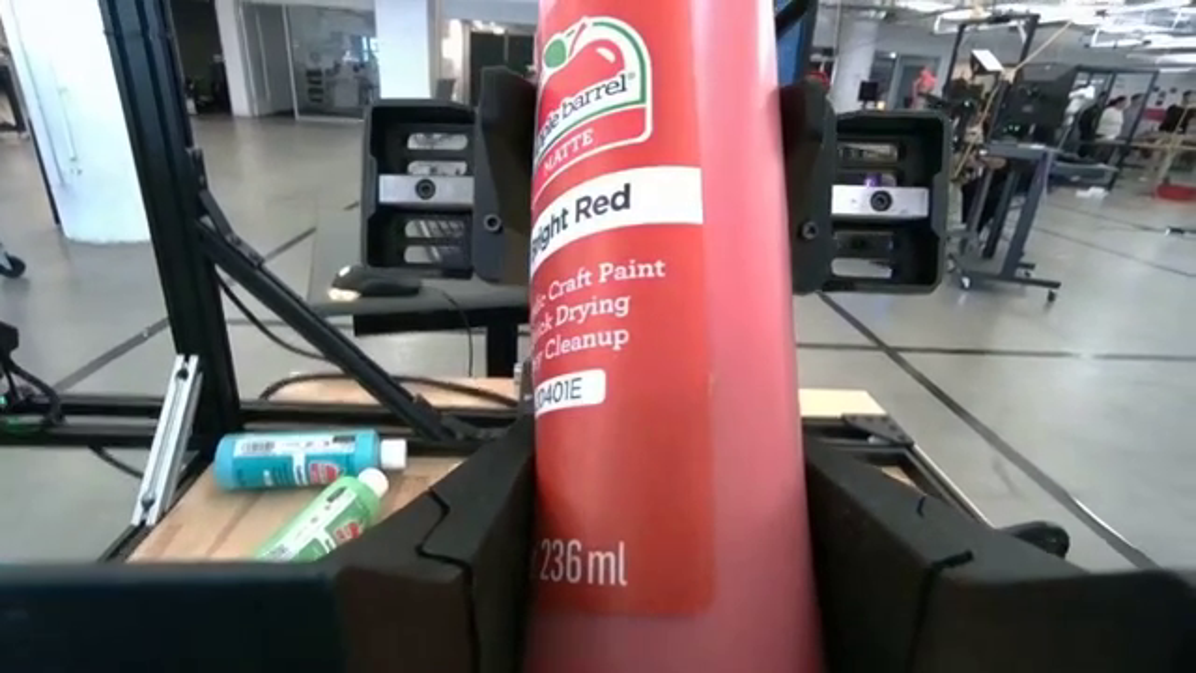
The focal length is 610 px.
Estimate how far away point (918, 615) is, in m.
0.06
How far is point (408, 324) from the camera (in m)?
0.86
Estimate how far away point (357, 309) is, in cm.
83.0
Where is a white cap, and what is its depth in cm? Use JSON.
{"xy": [393, 449], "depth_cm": 58.6}
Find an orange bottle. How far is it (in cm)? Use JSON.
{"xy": [669, 572], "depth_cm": 7.7}
